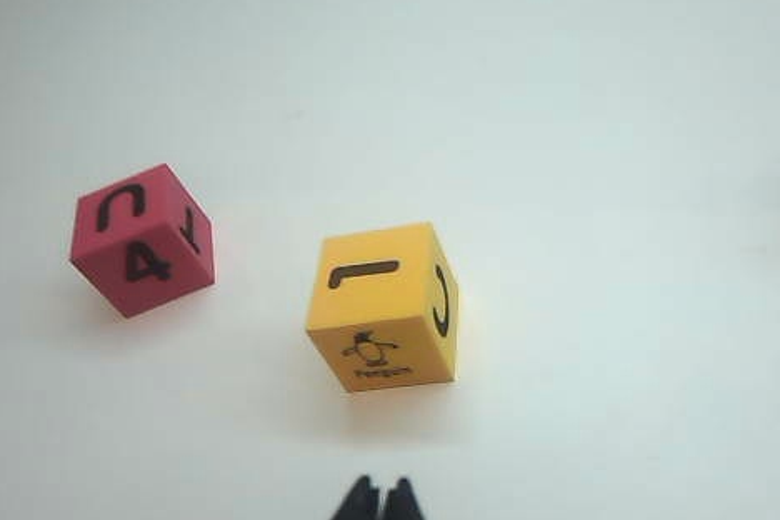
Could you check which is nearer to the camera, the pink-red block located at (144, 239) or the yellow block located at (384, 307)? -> The yellow block.
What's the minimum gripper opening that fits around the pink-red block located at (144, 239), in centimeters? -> 7.2cm.
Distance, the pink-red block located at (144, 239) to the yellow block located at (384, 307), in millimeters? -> 150mm.
